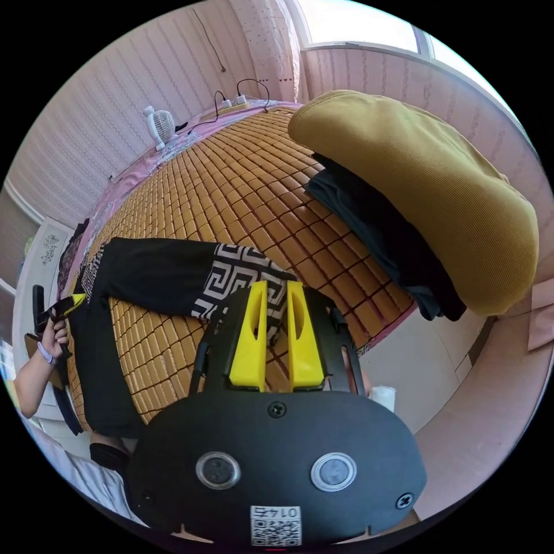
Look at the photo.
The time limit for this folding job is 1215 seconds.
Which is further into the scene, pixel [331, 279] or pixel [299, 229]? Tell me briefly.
Pixel [299, 229] is further away.
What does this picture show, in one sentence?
A gripper with yellow jaws reaches over a bed where black patterned pants are laid out beside a pile of folded fabric.
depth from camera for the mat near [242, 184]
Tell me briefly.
The mat near [242, 184] sits about 24.4 centimeters away.
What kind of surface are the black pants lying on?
A brown tiled mat on a bed
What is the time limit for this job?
1215 seconds
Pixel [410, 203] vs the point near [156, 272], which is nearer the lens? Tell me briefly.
Should be pixel [410, 203].
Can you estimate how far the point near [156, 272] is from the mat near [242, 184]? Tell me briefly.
Estimated: 20.3 centimeters.
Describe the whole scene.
A pair of black pants with a pale geometric pattern lies on a bed covered with a brown tiled mat, next to a pile of dark and mustard-colored fabric. A small white fan stands at the far edge near the wall, with a power strip and cables nearby. A gripper with yellow jaws is in the foreground, and a person's hand holding another black and yellow device is at the left.
